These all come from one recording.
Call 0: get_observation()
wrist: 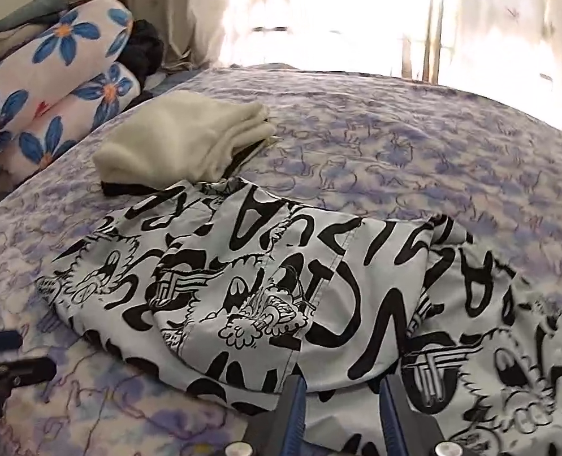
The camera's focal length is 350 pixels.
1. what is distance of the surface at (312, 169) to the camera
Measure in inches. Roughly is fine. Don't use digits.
Twenty-four inches
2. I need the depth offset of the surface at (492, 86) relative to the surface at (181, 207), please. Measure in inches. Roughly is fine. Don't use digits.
Twenty-four inches
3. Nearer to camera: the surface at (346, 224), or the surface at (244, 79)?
The surface at (346, 224)
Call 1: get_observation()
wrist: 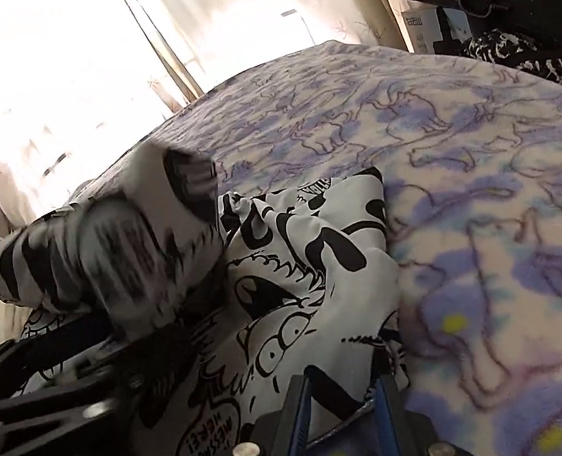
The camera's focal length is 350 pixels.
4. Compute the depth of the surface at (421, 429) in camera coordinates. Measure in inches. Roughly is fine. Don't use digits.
Three inches
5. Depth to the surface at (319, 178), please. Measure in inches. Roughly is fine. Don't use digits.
Fourteen inches
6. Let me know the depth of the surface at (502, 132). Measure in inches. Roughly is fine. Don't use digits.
Ten inches
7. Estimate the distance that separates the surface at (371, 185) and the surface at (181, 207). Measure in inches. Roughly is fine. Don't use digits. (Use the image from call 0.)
Twelve inches
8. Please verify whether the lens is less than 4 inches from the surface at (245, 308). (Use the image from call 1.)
No
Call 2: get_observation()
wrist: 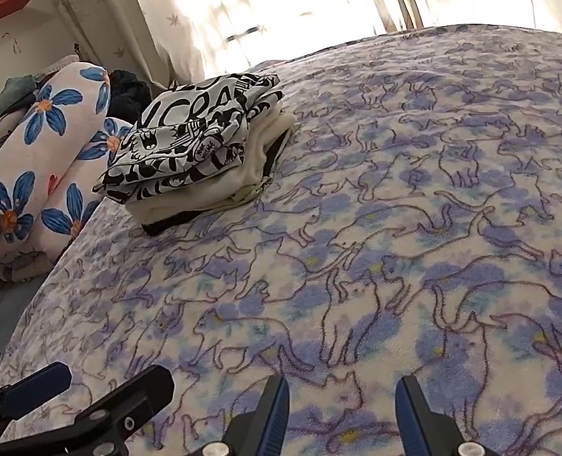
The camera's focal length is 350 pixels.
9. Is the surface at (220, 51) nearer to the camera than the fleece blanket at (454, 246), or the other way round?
The fleece blanket at (454, 246)
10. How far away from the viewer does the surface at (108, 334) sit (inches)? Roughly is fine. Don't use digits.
Eighteen inches
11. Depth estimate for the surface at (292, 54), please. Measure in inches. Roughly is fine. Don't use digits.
Fifty-five inches
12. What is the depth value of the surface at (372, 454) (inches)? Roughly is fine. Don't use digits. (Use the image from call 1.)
Five inches
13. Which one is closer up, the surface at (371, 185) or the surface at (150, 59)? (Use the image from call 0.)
The surface at (371, 185)
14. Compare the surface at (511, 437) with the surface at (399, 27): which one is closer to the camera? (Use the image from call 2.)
The surface at (511, 437)
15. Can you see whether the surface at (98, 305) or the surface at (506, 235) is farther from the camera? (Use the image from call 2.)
The surface at (98, 305)
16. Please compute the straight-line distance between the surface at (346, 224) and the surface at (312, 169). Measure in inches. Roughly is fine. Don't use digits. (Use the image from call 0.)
Nine inches
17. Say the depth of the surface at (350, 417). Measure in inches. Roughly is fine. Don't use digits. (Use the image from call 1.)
Five inches
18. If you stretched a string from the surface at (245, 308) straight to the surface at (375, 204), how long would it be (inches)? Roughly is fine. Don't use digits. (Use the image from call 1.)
Four inches
